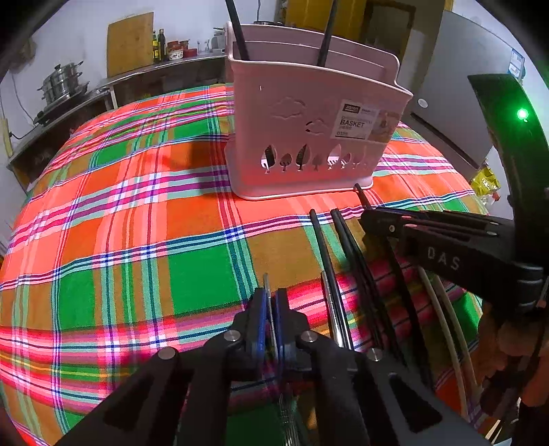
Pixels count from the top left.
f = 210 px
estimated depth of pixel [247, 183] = 0.16 m
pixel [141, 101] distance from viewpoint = 0.34 m
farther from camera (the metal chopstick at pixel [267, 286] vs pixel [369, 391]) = the metal chopstick at pixel [267, 286]
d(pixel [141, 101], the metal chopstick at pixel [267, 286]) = 0.51 m
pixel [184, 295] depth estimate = 0.12 m
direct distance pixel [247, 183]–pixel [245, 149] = 0.03 m
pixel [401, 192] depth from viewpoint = 0.20 m
